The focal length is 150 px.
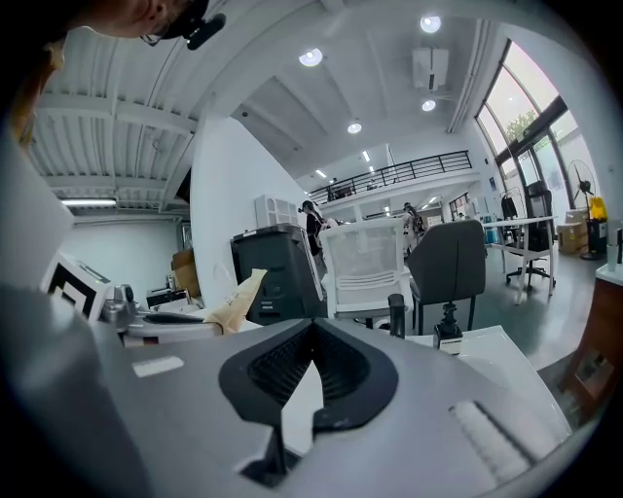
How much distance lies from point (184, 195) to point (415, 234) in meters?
5.01

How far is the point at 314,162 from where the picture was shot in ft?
19.13

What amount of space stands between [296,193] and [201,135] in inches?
120.99

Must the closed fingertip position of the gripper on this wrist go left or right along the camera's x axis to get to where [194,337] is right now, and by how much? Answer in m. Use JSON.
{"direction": "left", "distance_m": 0.116}

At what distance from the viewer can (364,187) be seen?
18.022 feet

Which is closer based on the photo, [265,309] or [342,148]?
[265,309]

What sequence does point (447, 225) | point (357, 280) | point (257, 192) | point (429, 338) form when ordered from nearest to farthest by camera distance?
point (429, 338)
point (447, 225)
point (357, 280)
point (257, 192)

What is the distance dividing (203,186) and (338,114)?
5468 mm

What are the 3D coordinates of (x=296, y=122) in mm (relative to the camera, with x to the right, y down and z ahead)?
(-616, -4621, 4420)

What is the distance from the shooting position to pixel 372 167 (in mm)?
5548

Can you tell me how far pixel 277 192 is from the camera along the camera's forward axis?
3.18 metres

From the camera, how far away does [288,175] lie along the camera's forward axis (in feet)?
12.13

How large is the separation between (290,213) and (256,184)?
930 millimetres

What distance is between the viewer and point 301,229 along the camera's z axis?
1260 millimetres

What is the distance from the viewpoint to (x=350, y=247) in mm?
752

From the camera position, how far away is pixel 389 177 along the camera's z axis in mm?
4902

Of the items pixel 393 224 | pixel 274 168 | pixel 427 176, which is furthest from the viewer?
pixel 427 176

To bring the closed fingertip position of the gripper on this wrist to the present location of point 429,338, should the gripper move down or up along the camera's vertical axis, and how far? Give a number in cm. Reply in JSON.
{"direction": "down", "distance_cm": 21.8}

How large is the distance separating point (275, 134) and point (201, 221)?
5.82 meters

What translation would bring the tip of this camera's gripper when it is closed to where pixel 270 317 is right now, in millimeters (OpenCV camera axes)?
(-327, 492, 947)

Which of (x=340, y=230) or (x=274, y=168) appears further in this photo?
(x=274, y=168)

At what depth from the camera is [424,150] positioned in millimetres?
3834

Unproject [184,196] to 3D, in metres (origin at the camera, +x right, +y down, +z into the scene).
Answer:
(-2.836, -1.117, 2.534)

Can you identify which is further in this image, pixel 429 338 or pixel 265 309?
pixel 265 309

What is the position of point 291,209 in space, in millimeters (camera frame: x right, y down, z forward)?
(-479, -842, 3178)

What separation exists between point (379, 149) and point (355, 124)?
1.56m

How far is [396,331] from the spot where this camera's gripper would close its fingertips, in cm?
36.2
